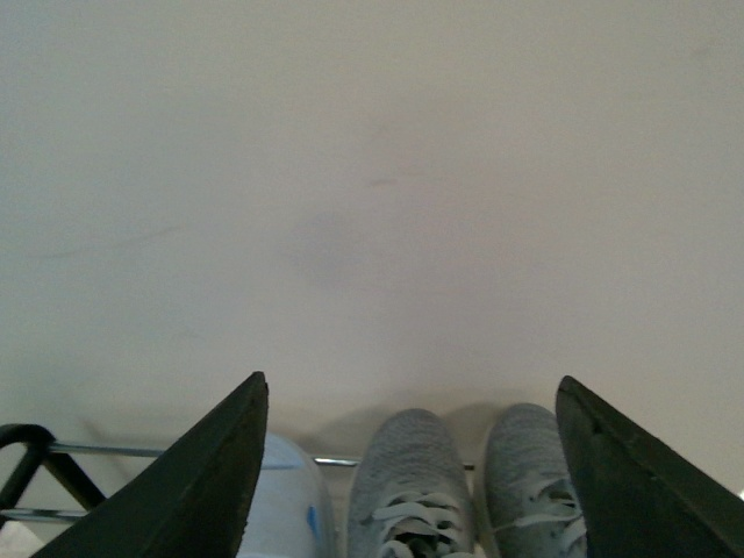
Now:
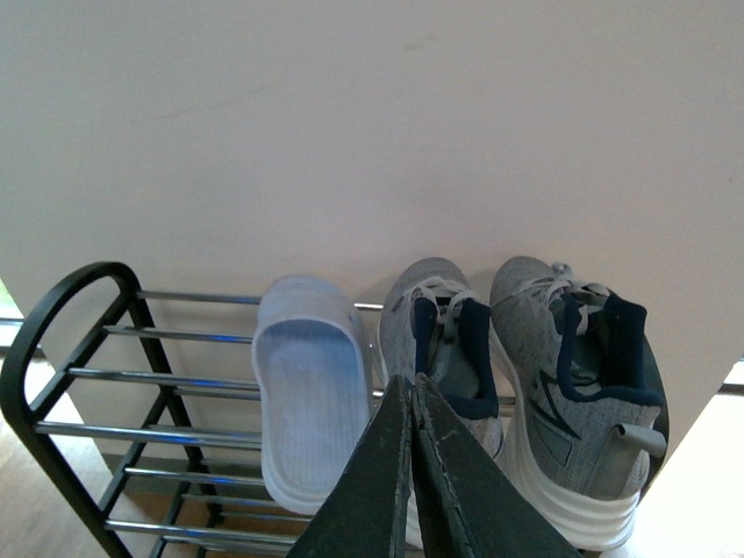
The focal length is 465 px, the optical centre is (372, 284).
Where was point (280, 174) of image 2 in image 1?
[215, 317]
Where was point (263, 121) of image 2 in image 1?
[183, 262]
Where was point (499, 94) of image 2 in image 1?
[501, 231]
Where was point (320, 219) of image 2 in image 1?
[272, 359]
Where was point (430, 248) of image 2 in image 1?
[412, 384]
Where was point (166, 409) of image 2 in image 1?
hidden
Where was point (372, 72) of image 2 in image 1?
[326, 208]
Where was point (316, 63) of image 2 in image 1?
[247, 198]
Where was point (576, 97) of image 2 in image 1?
[604, 233]
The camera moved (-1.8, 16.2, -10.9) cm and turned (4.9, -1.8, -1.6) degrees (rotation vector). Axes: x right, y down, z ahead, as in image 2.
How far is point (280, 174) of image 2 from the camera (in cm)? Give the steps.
In image 1: (215, 317)
Lens distortion: small
With the camera's turn undone = (215, 317) rotated by (-4.9, 1.8, 1.6) degrees = (228, 353)
Disparity in y = 353 - 174 = 179 px
Pixels from centre = 353 - 284 = 69 px
Depth = (focal length * move down - pixels from centre * move ahead) / disparity = (465 * 16.2 - 69 * (-10.9)) / 179 = (7533 - (-752.1)) / 179 = 8285.1 / 179 = 46.3 cm
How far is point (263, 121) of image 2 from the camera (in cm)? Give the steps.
In image 1: (183, 262)
Lens distortion: small
With the camera's turn undone = (183, 262) rotated by (-4.9, 1.8, 1.6) degrees = (200, 297)
Disparity in y = 297 - 121 = 176 px
Pixels from centre = 297 - 284 = 13 px
Depth = (focal length * move down - pixels from centre * move ahead) / disparity = (465 * 16.2 - 13 * (-10.9)) / 176 = (7533 - (-141.7)) / 176 = 7674.7 / 176 = 43.6 cm
